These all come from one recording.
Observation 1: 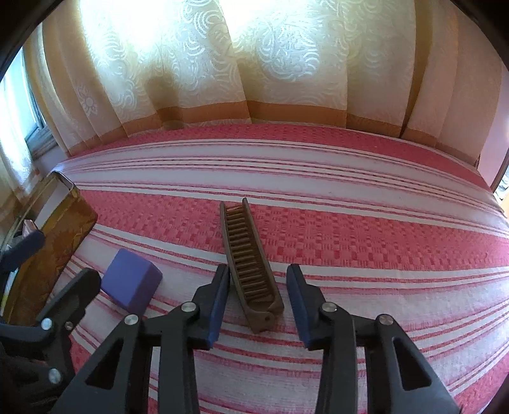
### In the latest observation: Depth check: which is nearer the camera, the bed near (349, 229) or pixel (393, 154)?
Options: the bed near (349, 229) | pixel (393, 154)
the bed near (349, 229)

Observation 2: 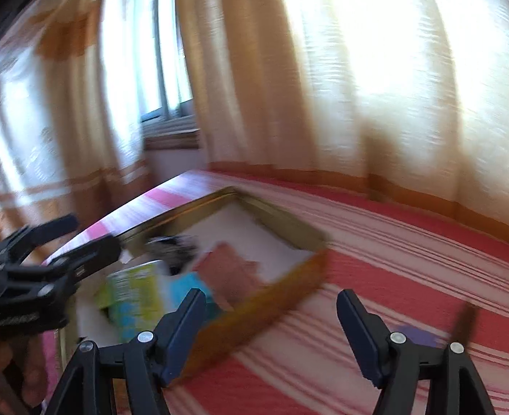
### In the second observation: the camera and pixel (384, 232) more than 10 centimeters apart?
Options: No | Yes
Yes

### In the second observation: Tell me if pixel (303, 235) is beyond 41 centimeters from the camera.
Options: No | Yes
No

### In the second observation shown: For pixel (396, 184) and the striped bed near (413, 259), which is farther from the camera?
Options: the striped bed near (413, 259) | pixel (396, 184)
pixel (396, 184)

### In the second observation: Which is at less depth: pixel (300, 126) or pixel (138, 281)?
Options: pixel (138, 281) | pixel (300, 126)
pixel (138, 281)

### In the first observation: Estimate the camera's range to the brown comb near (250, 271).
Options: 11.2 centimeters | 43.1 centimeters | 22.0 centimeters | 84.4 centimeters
11.2 centimeters

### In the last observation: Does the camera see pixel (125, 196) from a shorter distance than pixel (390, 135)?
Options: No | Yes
No

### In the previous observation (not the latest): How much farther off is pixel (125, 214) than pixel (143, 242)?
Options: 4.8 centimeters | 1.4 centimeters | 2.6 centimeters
2.6 centimeters

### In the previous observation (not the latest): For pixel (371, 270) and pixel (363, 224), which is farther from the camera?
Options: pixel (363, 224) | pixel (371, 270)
pixel (363, 224)

